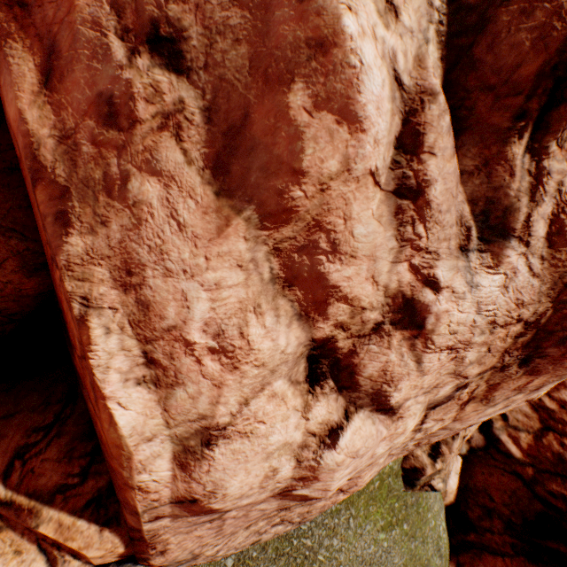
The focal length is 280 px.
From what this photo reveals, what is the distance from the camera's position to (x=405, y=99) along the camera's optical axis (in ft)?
5.16

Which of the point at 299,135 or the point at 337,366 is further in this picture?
the point at 337,366

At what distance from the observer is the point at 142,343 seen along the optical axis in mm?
1756

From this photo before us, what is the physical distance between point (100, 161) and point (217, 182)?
2.38 ft

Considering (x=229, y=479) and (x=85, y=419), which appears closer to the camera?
(x=229, y=479)

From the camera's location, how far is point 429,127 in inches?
62.5

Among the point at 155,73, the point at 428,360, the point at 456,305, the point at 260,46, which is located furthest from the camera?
the point at 428,360

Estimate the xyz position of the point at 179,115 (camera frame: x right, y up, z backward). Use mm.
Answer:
(-576, 929, -1568)

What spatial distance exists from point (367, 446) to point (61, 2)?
137 inches

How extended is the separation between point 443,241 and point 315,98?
1.16 metres

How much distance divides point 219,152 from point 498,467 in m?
7.21

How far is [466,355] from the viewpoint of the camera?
2.14m

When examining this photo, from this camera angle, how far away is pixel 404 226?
67.2 inches

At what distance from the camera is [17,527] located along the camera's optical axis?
2502 millimetres

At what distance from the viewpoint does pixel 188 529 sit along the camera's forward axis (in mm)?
2496

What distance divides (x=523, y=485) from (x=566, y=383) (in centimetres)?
230

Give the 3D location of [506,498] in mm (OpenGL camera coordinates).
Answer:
(4086, -3940, -5199)

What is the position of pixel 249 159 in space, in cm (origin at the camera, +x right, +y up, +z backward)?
(-18, 66, -152)

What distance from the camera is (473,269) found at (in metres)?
1.91

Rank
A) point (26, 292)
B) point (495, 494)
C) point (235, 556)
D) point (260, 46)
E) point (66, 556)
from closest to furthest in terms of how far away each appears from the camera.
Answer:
point (260, 46) < point (26, 292) < point (66, 556) < point (235, 556) < point (495, 494)

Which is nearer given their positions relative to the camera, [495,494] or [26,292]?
[26,292]

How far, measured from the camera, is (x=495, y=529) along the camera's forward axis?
5.08 meters

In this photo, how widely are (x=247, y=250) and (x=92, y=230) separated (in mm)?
934
